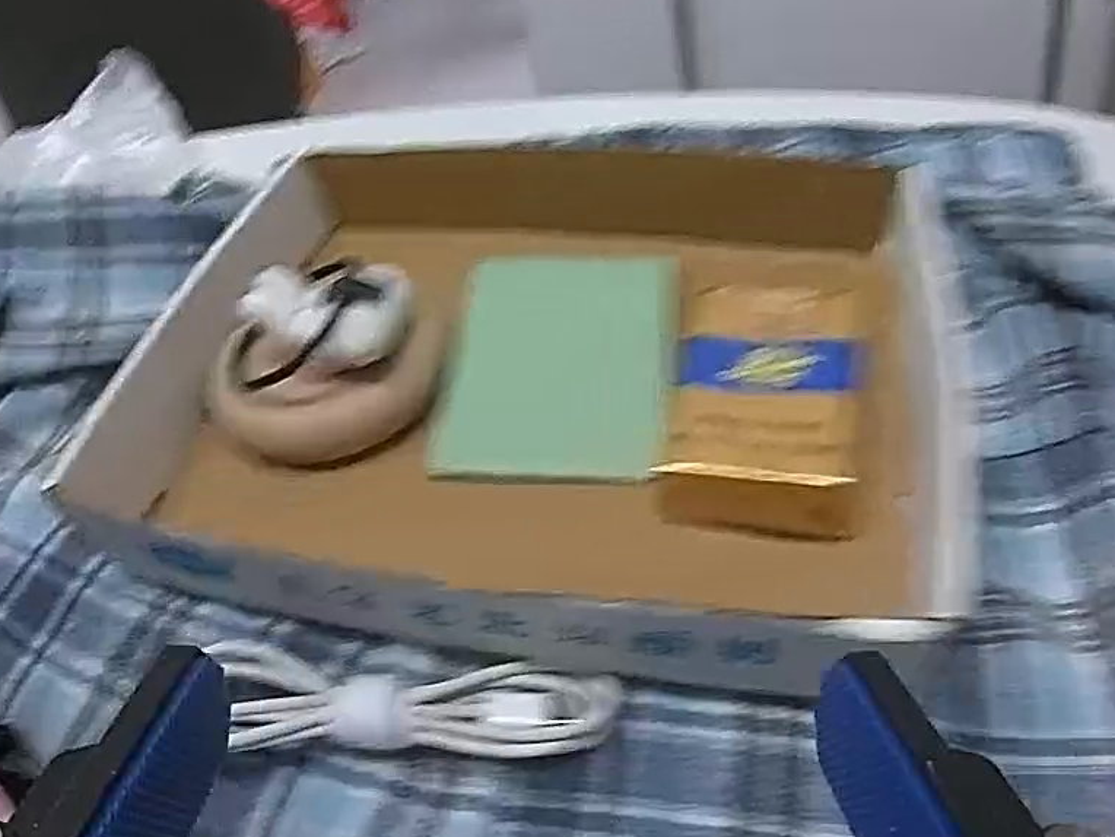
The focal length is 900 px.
Q: If this photo were flipped vertically, which side would the gold cigarette pack be on, right or left?
A: Right
Q: If the image is turned a quarter turn clockwise, does the green card @ (561,357) end up higher or lower than the gold cigarette pack?
A: Higher
Q: Would a photo of the cardboard box @ (828,224) taken from the same distance as one of the gold cigarette pack show it larger?
A: Yes
Q: Which is more likely to get stuck when fed through a small hole, the cardboard box @ (828,224) or the gold cigarette pack?
A: The cardboard box
